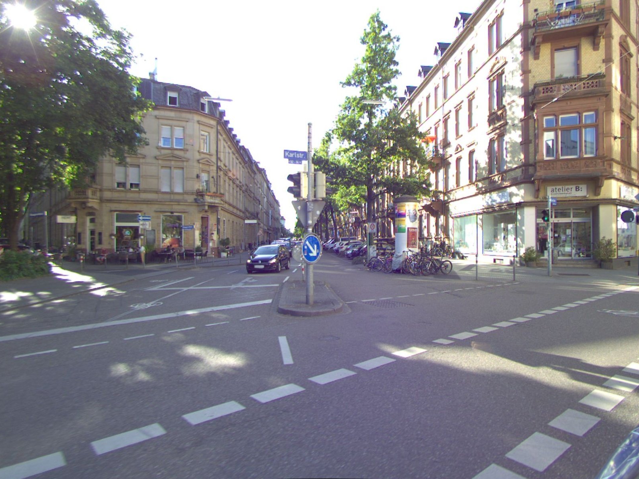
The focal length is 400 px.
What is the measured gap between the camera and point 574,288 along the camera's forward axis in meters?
12.3

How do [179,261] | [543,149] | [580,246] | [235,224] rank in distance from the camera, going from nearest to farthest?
[543,149] → [580,246] → [179,261] → [235,224]

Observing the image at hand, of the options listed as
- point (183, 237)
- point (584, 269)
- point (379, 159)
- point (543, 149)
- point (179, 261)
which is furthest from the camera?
point (183, 237)

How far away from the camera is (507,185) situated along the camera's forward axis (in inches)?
916

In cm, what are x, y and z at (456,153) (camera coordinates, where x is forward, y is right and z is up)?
(3122, 1085, 662)

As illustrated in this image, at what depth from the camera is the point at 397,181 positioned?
26.3 m

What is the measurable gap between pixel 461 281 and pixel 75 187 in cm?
2971

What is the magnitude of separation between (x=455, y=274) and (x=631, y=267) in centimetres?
923

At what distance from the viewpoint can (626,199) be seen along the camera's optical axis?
2031 centimetres

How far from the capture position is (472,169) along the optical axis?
93.9ft

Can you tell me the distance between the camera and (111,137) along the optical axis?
1976 centimetres

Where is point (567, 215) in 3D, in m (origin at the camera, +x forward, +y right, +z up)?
(21.86, 13.82, 1.27)

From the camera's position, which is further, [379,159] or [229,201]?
[229,201]

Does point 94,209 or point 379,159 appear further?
point 94,209

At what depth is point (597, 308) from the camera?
851cm

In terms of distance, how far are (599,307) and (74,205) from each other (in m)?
34.6

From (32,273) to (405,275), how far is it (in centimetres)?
1656

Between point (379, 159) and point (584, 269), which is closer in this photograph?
point (584, 269)

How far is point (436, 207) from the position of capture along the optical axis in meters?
33.7

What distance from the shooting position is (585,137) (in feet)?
64.2

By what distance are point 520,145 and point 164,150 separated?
27.0 meters

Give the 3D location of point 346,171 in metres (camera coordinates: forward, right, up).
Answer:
(26.67, 1.85, 4.41)

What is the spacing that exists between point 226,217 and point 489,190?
26770 millimetres
